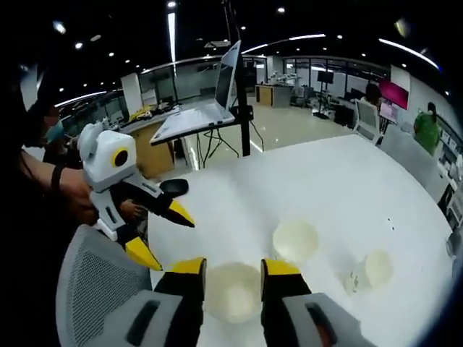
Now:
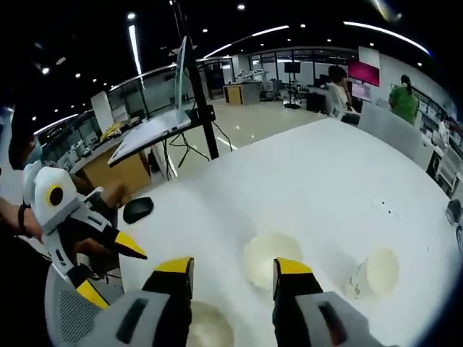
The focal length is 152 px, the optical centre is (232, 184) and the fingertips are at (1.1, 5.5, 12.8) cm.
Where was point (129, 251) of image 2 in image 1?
[180, 218]
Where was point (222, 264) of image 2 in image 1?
[248, 244]
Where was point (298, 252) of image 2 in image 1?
[316, 240]
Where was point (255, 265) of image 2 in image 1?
[279, 248]
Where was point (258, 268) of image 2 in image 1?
[281, 250]
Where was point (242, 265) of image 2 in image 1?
[268, 247]
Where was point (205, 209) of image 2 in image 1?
[236, 197]
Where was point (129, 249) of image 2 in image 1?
[180, 215]
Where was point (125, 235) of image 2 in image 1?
[177, 204]
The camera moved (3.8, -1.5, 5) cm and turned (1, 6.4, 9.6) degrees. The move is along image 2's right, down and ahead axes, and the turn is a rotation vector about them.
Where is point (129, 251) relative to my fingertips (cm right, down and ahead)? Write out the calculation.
Match in image 1: (180, 218)
Lens distortion: too large to triangulate
Estimated depth ≈ 14.7 cm
Right of the camera ≈ -13.1 cm
Down from the camera ≈ 8.5 cm
Offset = (right, down, depth) - fingertips = (-13.1, 8.5, 14.7) - (1.1, 5.5, 12.8) = (-14.2, 3.0, 1.9) cm
Between the fingers? no
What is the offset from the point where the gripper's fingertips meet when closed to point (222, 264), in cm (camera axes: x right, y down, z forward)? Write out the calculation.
Match in image 1: (248, 244)
Lens distortion: too large to triangulate
Estimated depth ≈ 23.5 cm
Right of the camera ≈ -1.7 cm
Down from the camera ≈ 13.8 cm
Offset = (right, down, depth) - fingertips = (-1.7, 13.8, 23.5) - (1.1, 5.5, 12.8) = (-2.8, 8.3, 10.7) cm
Between the fingers? no
